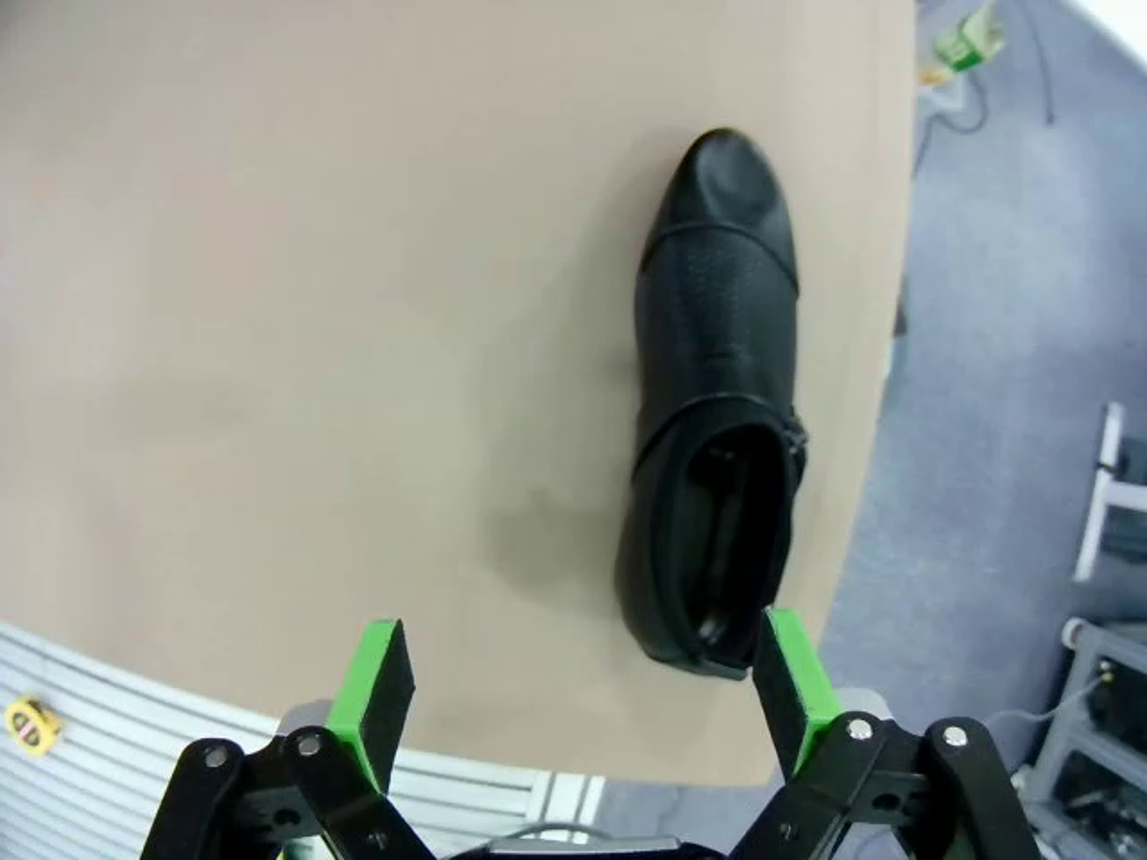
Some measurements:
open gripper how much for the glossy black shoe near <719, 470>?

2.7 inches

